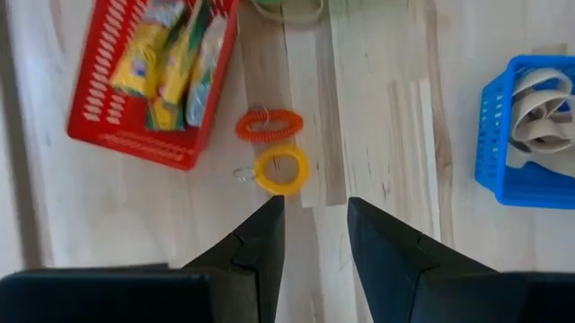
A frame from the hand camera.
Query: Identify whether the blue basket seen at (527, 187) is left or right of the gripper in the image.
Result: right
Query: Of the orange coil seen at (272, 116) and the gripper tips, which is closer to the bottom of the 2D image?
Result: the gripper tips
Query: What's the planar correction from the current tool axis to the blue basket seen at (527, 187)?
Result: 20.7 cm right, then 5.4 cm down
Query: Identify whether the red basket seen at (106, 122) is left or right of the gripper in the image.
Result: left
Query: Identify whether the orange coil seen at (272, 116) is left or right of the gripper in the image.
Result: left
